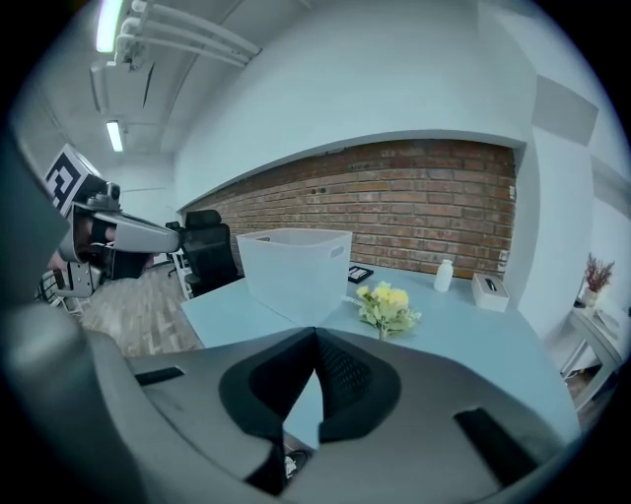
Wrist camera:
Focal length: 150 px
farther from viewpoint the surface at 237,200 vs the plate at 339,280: not found
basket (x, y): 296,270
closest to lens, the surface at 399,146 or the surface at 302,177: the surface at 399,146
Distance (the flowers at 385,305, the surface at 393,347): 309 mm
